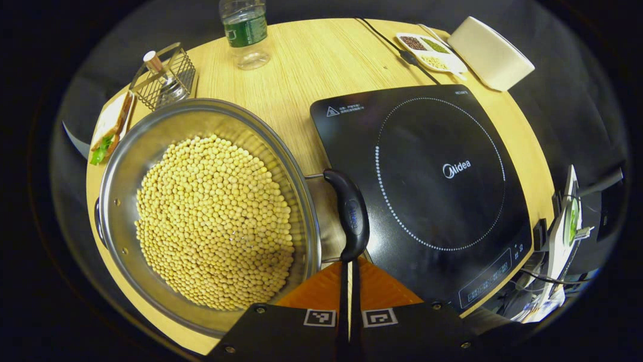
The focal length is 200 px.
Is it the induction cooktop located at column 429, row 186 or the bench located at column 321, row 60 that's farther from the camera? bench
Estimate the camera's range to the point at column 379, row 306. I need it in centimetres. 7.1
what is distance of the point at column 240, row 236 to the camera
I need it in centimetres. 17.4
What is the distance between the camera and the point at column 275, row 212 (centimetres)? 18.2
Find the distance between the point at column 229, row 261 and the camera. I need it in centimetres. 16.7
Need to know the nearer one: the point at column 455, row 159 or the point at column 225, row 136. point at column 455, row 159
